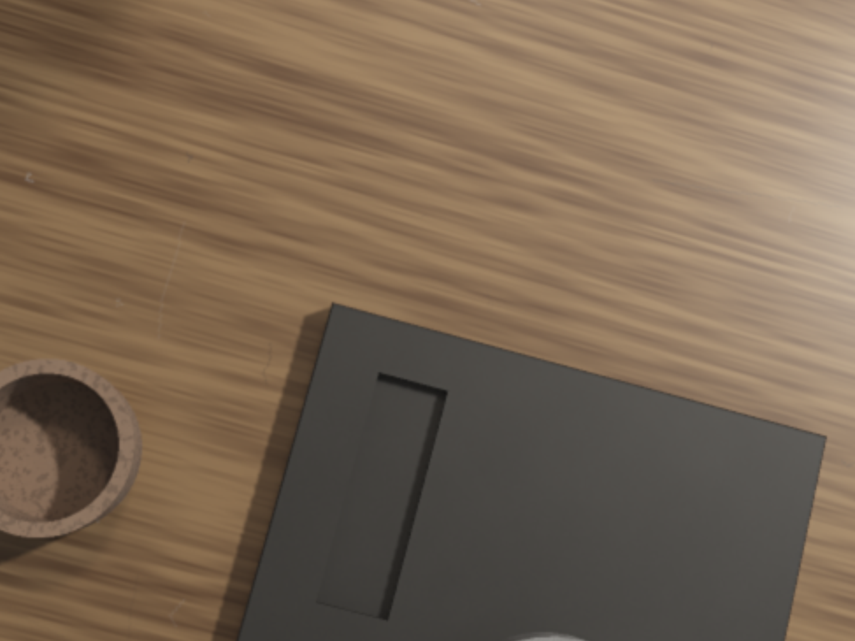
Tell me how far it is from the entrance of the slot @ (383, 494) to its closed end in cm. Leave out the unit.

0.3

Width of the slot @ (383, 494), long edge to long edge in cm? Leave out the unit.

1.7

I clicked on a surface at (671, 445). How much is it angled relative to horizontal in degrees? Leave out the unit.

0

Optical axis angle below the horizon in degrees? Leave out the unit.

82

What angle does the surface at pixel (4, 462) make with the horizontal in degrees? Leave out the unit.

0

